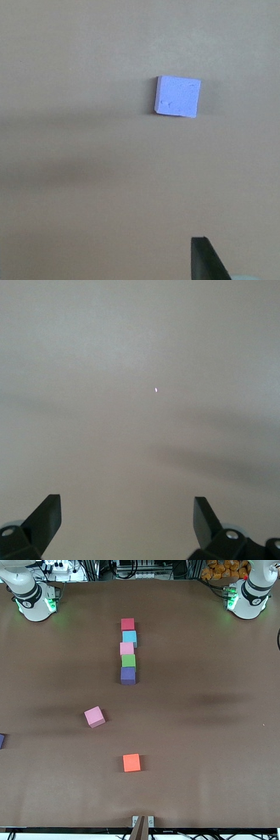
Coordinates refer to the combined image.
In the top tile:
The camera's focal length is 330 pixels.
(1) Is the breadth of the loose purple block @ 176,95 smaller than 100 millimeters? (yes/no)
Solution: Yes
